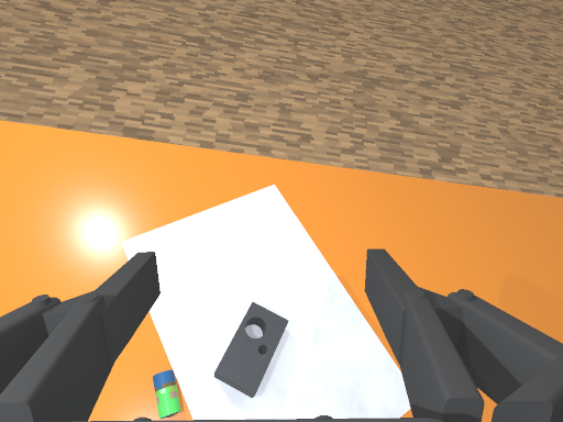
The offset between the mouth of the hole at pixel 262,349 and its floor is 2.1 cm.
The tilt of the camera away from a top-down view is 34 degrees.
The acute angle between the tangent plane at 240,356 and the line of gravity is 90 degrees.
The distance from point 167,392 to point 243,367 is 9.6 cm.
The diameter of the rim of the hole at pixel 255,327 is 2.9 cm.
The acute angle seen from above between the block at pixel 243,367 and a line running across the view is 65 degrees.
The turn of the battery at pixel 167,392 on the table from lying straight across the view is 70 degrees.
